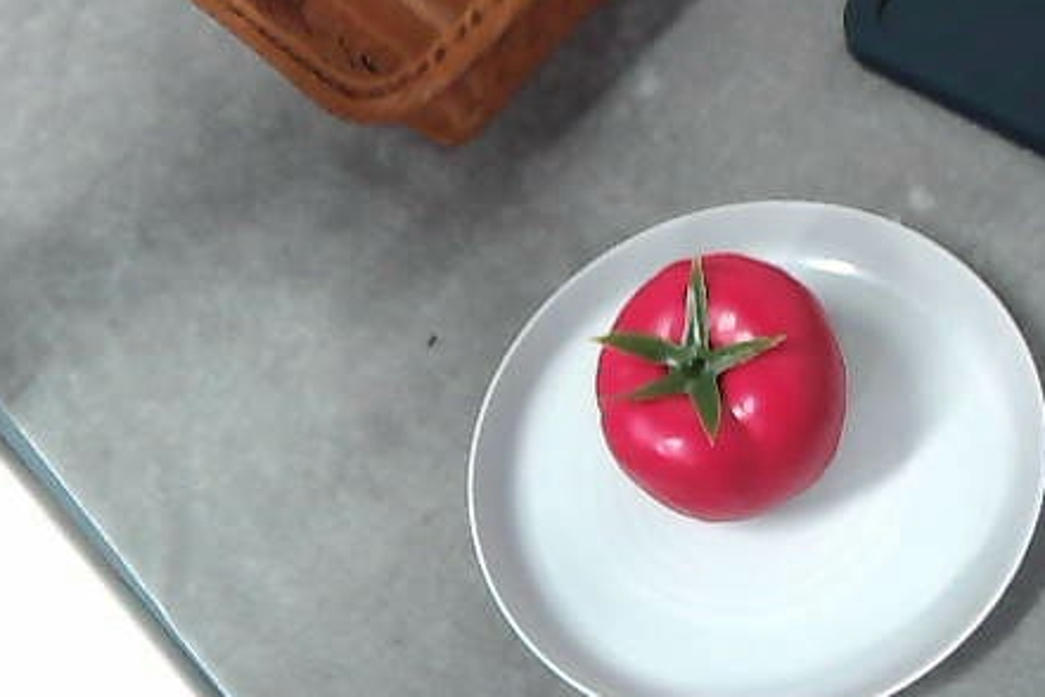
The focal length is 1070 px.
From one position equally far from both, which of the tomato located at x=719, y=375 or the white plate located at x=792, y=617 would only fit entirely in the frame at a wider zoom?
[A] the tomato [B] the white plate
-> [B] the white plate
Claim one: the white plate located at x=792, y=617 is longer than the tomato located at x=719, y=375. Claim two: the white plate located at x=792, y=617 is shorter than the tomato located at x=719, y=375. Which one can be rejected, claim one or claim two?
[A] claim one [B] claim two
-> [B] claim two
